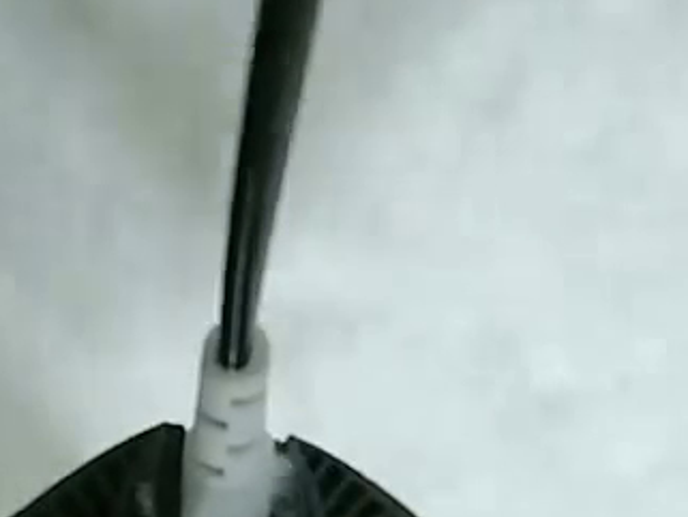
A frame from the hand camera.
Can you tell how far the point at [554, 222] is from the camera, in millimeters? 132 millimeters.
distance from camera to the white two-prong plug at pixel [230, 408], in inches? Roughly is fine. 4 inches.
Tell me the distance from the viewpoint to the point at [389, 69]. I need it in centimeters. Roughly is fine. 12 centimeters.
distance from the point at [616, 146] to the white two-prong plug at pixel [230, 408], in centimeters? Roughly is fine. 6 centimeters.
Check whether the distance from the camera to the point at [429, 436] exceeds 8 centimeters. Yes.
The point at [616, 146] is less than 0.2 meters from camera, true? Yes.
